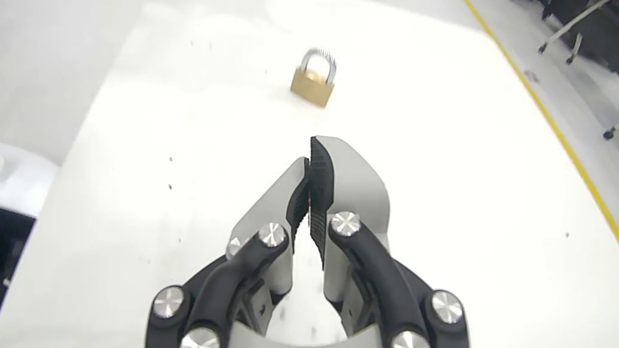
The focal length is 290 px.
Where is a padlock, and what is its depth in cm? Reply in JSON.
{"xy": [309, 85], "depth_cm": 30.8}
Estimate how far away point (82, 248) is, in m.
0.193
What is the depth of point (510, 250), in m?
0.272
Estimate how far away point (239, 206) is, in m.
0.236
